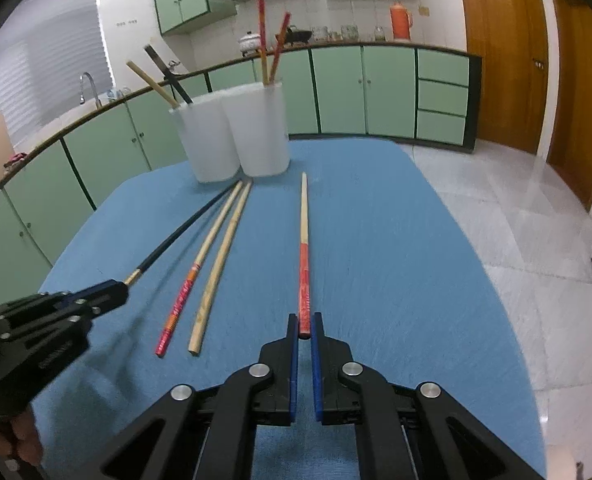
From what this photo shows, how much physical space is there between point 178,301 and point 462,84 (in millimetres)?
1894

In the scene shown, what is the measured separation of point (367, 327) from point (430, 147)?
73.37 inches

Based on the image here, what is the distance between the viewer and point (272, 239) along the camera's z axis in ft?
0.747

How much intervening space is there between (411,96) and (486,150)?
0.818 meters

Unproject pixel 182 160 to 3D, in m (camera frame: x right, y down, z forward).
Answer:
(-0.863, -0.612, 1.719)

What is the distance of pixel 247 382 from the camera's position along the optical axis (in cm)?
6.5

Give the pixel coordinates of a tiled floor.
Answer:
(530, 231)

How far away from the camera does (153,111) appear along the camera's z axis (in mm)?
1356

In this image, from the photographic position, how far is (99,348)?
155mm

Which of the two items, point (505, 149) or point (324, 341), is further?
point (505, 149)

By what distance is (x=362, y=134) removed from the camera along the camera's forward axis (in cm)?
172.9

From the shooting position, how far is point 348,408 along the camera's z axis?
2.26 inches

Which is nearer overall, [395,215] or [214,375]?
[214,375]

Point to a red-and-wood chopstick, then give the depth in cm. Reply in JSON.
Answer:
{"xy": [304, 239], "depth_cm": 20.7}

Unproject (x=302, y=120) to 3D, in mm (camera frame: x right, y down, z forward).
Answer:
(42, -940, 1818)

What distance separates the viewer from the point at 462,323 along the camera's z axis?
0.443 ft

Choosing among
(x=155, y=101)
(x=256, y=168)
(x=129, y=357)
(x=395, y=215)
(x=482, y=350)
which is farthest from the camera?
(x=155, y=101)

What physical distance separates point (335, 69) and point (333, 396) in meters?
1.880

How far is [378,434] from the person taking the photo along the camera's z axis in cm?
4.3
